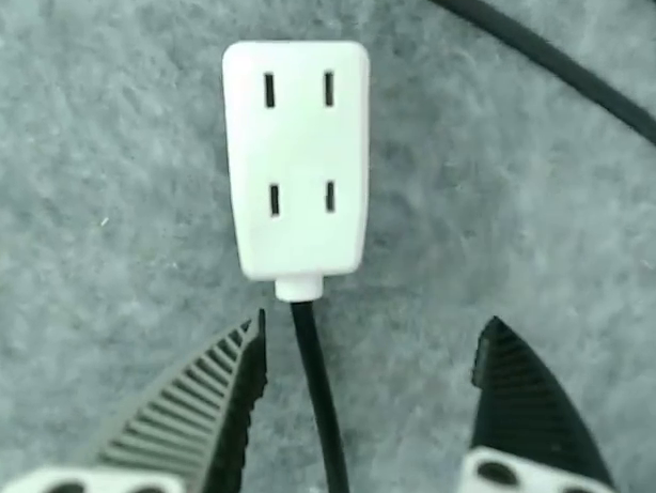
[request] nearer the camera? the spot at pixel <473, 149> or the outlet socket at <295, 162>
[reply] outlet socket at <295, 162>
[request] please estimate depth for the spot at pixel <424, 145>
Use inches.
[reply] 5.0
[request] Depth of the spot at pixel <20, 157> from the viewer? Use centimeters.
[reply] 11.3
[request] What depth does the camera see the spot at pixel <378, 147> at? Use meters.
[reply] 0.126
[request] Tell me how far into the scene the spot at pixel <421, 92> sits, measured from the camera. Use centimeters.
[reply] 12.5
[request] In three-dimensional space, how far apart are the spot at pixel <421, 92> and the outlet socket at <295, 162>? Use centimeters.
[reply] 4.4
